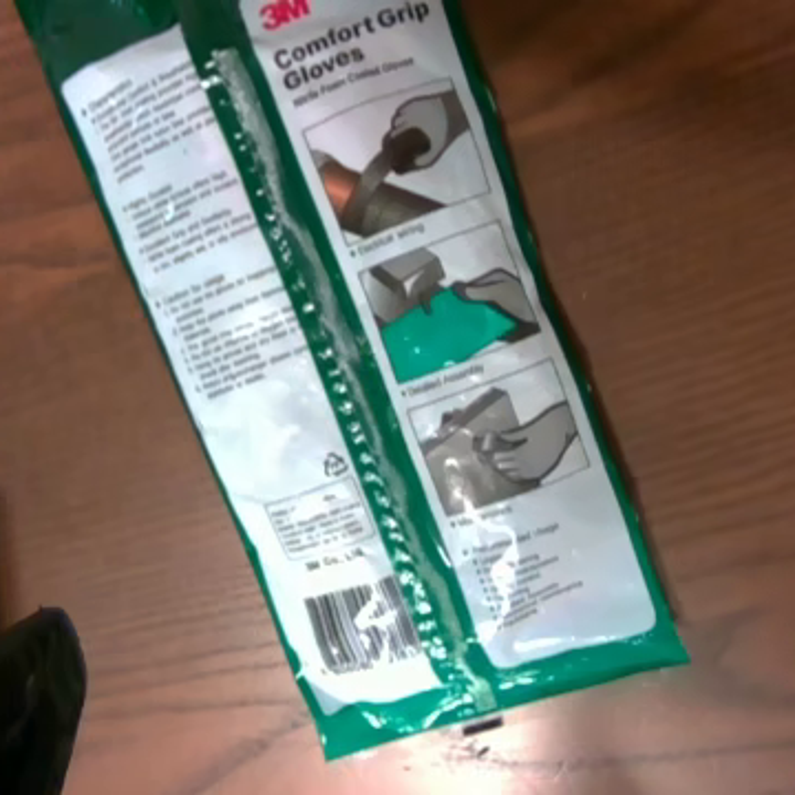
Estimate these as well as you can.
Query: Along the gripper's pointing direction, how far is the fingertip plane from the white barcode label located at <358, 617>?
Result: around 12.6 cm
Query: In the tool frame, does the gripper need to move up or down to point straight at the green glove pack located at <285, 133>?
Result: up
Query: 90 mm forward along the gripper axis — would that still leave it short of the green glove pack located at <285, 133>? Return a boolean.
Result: true
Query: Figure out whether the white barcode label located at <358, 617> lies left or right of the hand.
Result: left
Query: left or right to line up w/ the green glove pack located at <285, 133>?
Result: left
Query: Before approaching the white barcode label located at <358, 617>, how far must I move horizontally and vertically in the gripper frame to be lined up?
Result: left 2.4 cm, down 10.6 cm
